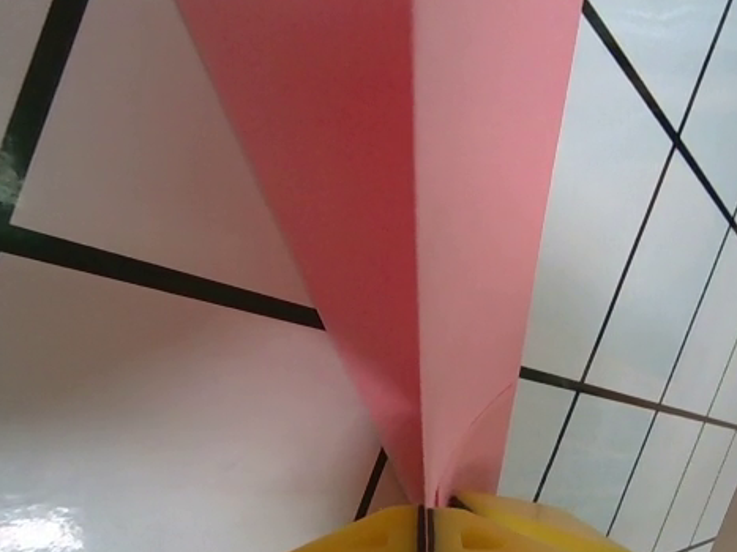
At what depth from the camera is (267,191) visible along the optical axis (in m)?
0.12

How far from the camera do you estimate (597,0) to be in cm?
17.0

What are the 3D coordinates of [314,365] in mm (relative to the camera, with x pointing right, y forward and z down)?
(-11, 135, 19)

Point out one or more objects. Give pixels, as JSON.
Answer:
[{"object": "paper", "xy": [420, 167]}]

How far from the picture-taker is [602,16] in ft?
0.57

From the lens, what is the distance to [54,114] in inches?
3.54

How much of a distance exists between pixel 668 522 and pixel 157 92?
0.41 metres

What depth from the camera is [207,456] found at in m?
0.12

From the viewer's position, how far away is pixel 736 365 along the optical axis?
38.8 cm

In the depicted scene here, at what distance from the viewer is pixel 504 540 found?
0.08 m

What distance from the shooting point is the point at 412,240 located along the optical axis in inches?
4.92

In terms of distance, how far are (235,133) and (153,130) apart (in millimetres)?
14

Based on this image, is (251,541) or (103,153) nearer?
(103,153)

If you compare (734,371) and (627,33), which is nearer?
(627,33)

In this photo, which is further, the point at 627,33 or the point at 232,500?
the point at 627,33

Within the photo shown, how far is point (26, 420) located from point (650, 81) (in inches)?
7.84

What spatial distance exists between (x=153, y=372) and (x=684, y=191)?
0.22 meters

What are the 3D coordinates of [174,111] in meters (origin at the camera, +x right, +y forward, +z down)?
(-0.030, 0.101, -0.025)
